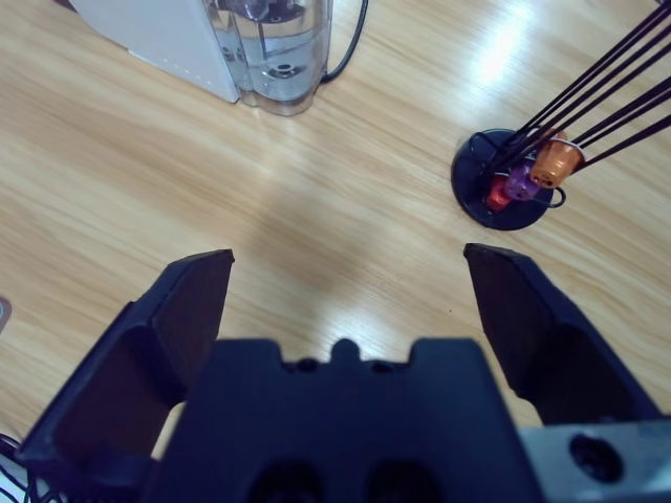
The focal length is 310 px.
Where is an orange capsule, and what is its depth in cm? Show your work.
Pixel: (560, 156)
Edges: (540, 148), (567, 175)
Size in pixels = sqrt((567 - 540)^2 + (175 - 148)^2) = 38 px
Real size ≈ 2.8 cm
Distance from the camera = focal length * real size / size in pixels = 310 * 2.8 / 38 = 22.8 cm
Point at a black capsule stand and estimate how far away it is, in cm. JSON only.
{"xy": [493, 151], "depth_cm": 32.7}
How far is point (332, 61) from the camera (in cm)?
33.6
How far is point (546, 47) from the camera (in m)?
0.361
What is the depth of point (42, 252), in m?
0.287
